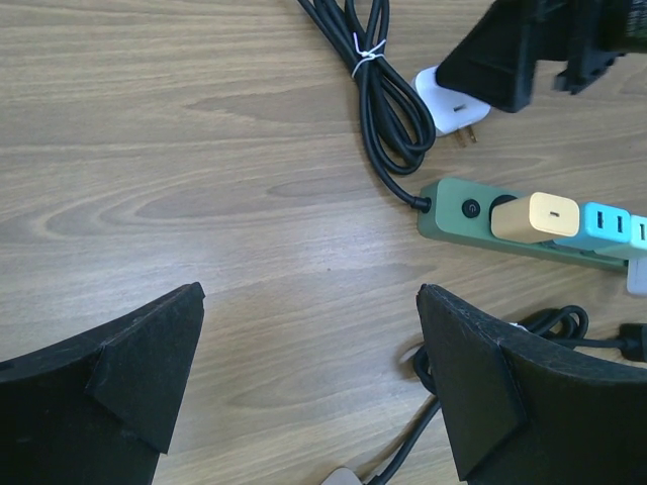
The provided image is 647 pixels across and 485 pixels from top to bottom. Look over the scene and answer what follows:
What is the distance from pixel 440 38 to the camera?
359 mm

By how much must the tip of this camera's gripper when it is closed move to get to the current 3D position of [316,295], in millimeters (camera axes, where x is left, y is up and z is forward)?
(1, -20, 153)

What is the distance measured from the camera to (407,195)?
0.31 m

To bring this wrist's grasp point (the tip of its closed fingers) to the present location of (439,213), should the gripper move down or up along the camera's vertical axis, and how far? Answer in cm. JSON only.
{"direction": "up", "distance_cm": 4.3}

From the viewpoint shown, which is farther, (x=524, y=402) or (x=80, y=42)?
(x=80, y=42)

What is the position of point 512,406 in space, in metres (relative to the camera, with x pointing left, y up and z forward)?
(-0.037, -0.031, 0.077)

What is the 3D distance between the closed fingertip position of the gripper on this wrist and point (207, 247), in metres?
0.16

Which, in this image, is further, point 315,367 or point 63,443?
point 315,367

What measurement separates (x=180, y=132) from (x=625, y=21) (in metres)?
0.28

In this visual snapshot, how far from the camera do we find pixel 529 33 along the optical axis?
0.22 metres

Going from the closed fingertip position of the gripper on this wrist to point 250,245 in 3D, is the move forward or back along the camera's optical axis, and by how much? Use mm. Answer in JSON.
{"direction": "forward", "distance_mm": 145}

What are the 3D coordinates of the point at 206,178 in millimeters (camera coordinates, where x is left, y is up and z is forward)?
(89, 52, 292)

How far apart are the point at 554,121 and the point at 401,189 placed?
0.626 feet

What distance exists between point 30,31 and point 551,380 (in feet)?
1.20

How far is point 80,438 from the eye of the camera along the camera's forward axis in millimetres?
76

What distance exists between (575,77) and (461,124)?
0.355 ft

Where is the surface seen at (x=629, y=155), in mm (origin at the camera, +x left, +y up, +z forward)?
(-309, 95, 399)

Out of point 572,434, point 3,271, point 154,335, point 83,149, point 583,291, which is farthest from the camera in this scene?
point 583,291

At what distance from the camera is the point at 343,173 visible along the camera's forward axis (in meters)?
0.32

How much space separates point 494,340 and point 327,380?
0.22 metres

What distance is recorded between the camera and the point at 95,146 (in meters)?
0.28

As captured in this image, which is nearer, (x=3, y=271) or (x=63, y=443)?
(x=63, y=443)

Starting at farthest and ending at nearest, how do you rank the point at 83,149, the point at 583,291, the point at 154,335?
the point at 583,291 → the point at 83,149 → the point at 154,335

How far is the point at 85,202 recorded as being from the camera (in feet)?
0.89

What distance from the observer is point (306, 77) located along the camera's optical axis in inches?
12.68

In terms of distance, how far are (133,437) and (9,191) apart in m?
0.24

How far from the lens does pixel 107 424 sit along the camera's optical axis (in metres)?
0.09
